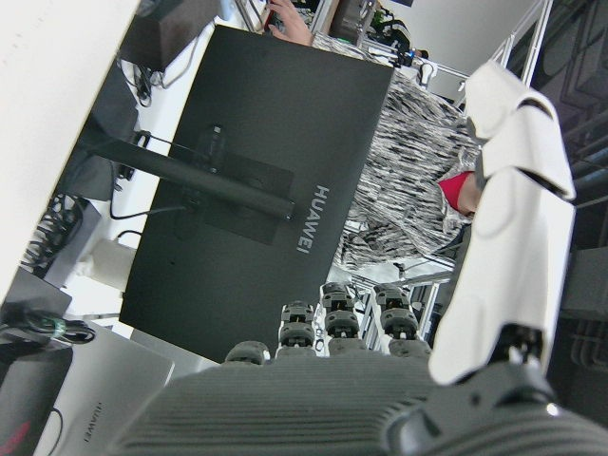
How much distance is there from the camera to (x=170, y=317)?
0.72 m

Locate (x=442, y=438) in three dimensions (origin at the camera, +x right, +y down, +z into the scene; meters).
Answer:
(0.023, 0.035, 0.074)

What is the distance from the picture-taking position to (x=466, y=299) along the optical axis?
0.294ft

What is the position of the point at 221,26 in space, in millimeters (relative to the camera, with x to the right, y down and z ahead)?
(-140, -343, 736)

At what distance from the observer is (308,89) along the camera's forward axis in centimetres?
69.1

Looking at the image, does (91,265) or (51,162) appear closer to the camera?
(51,162)

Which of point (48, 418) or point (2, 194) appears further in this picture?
point (48, 418)

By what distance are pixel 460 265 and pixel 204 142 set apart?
0.65 meters

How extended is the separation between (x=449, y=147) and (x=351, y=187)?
775 millimetres

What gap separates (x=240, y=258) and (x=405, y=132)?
839 millimetres

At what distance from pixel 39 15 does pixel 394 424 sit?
0.47m

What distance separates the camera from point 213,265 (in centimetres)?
69.9

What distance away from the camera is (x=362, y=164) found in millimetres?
677

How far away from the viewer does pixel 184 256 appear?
0.71m

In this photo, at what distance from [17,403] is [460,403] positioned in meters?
0.74

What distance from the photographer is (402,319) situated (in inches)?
7.71

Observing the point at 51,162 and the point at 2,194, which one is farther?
the point at 51,162

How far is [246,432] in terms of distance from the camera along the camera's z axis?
0.281ft

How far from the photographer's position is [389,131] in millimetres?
1344

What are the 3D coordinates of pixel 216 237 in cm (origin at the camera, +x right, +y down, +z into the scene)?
(-14.1, 0.9, 69.8)

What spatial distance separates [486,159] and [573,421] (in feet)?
0.20

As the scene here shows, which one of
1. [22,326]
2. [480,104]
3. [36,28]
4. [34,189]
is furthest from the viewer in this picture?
[22,326]

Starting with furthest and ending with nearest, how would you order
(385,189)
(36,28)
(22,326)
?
(385,189), (22,326), (36,28)
